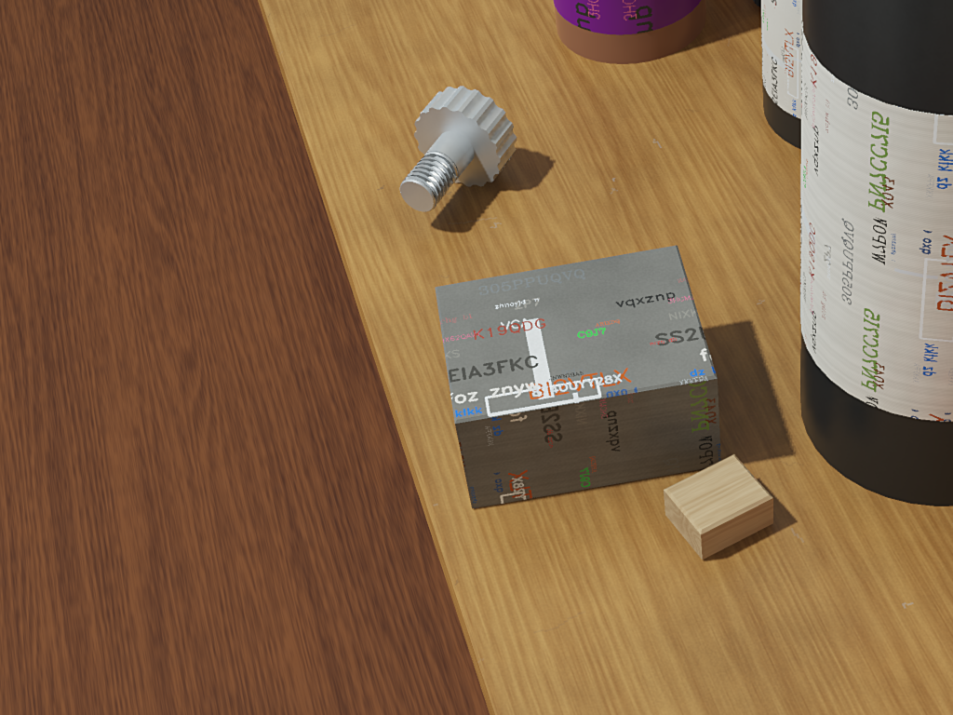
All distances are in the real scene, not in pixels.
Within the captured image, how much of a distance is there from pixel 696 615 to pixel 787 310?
0.447 feet

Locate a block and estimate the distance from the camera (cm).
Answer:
[718, 506], 55.2 cm

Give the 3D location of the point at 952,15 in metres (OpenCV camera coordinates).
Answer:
(0.116, -0.083, 0.430)

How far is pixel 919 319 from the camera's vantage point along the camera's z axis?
505 mm

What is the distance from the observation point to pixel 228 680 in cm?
154.4

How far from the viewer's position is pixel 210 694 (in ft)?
5.037

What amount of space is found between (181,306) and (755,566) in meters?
1.406

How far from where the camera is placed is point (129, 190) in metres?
2.047

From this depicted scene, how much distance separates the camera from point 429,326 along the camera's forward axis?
64.6cm

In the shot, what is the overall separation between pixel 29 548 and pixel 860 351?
50.60 inches

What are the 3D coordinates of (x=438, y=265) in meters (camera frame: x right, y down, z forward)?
(-0.014, -0.035, 0.669)

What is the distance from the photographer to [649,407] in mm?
558

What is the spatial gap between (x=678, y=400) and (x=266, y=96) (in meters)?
1.649

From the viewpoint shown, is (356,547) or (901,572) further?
(356,547)

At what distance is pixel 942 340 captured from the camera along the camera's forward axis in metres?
0.508

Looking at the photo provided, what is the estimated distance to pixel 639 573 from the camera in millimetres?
556

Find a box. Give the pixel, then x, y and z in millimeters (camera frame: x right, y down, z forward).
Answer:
(579,376), at (32, 6, 559)

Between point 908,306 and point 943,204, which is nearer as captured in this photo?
point 943,204

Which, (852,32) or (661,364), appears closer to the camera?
(852,32)
